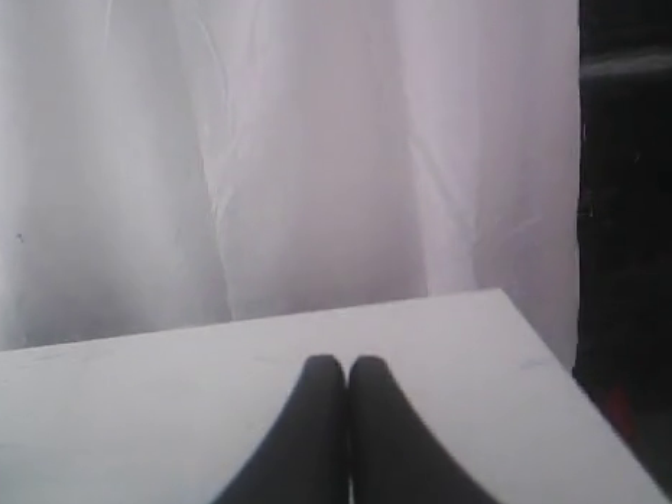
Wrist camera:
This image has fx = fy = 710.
Operator: Which one is less deep in the scene, the spot at pixel <190, 292> or the spot at pixel <224, 467>?
Robot: The spot at pixel <224, 467>.
Operator: Could you check if the spot at pixel <236, 46> is closer to the camera than 0.4 metres? (Y/N)
Robot: N.
Operator: Give the depth of the spot at pixel <363, 198> relative to the camera.
Robot: 0.747 metres.
Operator: Which is nearer to us in this shot, the spot at pixel <260, 393> or the spot at pixel <415, 129>?
Robot: The spot at pixel <260, 393>.
Operator: Estimate depth: the spot at pixel <518, 35>.
Robot: 0.701 metres.
Operator: What distance separates the spot at pixel <260, 393> from the spot at pixel <415, 129>?
Robot: 0.315 metres.
